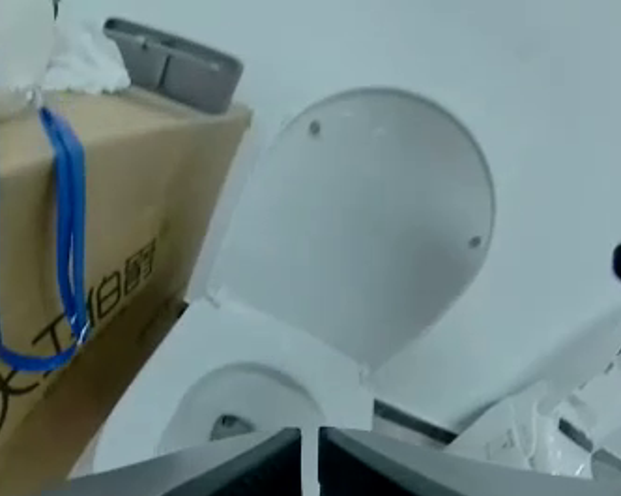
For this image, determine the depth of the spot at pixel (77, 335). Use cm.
23.0

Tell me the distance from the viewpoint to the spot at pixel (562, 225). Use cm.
57.0

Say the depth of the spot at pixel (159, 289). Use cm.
54.7

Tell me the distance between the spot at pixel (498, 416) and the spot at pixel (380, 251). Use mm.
826

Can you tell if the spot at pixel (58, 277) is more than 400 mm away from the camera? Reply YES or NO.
NO

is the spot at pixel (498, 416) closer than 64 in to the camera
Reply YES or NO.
YES

